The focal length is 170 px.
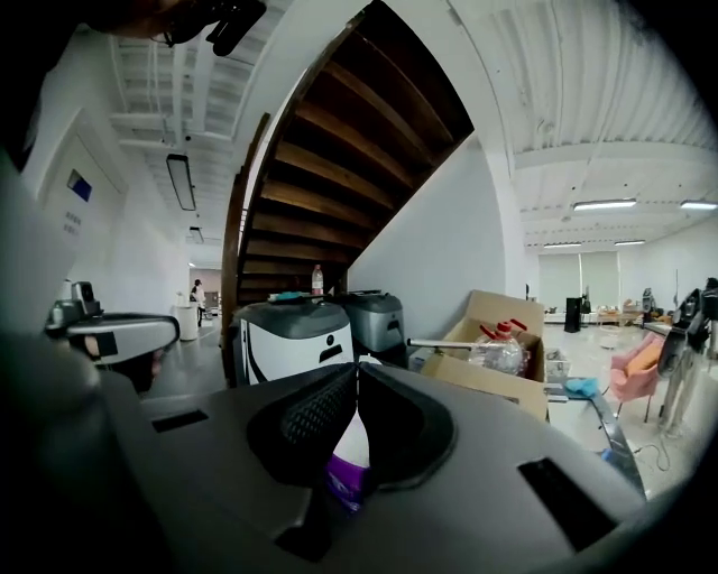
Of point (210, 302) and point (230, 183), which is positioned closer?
point (230, 183)

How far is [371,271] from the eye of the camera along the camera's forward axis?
185.9 cm

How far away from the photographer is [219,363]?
6.631ft

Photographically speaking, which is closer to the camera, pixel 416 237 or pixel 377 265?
pixel 416 237

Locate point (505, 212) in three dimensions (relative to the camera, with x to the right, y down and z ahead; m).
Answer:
(1.199, -0.570, 1.082)

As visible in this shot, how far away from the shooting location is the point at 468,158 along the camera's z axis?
112.7 centimetres

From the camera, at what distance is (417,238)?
4.889ft

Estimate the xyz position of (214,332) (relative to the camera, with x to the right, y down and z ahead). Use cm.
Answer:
(-369.6, 130.2, 345.3)

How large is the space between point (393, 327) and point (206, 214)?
377.2 centimetres

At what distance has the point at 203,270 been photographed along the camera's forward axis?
4.240m

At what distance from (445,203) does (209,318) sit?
21.018ft

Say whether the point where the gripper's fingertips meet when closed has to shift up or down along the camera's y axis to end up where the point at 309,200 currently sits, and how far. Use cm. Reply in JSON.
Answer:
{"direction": "up", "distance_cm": 67.0}

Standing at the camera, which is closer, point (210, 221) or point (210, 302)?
point (210, 221)

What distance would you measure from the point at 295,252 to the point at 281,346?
3.747 feet

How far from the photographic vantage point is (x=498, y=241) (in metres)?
1.060

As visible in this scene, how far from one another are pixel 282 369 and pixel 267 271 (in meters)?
1.232

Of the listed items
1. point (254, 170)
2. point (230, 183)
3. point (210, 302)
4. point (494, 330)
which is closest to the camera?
point (494, 330)

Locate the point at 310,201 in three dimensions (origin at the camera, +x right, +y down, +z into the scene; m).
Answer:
(-0.376, -0.611, 1.189)

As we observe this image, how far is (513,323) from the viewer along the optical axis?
60.7cm

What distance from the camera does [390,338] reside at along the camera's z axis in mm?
1279

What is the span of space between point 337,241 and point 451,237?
1.056 m

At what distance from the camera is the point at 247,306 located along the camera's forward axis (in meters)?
0.854

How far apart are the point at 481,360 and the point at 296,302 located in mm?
952

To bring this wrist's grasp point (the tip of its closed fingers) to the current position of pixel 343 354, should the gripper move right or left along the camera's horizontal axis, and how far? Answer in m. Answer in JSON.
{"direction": "left", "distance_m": 0.075}

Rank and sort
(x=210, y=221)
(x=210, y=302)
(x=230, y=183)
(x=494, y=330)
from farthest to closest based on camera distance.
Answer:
(x=210, y=302) → (x=210, y=221) → (x=230, y=183) → (x=494, y=330)

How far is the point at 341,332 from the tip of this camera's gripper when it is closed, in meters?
0.770

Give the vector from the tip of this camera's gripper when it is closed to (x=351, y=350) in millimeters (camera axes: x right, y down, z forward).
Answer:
(-38, 338, 814)
